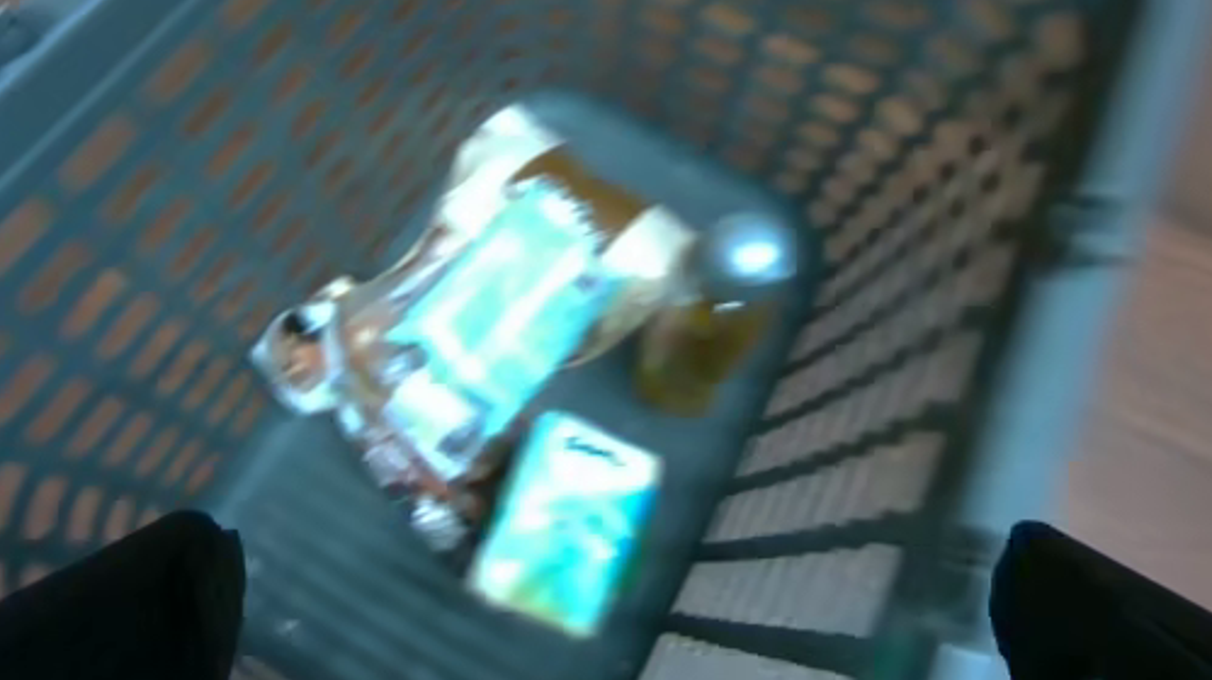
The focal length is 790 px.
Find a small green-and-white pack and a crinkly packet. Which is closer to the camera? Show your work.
Small green-and-white pack: at (567, 520), depth ≈ 30.2 cm
Crinkly packet: at (462, 314), depth ≈ 38.6 cm
Compare the depths: 30.2 < 38.6
Answer: small green-and-white pack
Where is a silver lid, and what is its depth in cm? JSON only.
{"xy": [729, 278], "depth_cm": 29.9}
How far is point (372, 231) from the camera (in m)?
0.42
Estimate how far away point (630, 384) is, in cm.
44.1
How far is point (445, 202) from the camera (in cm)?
44.4
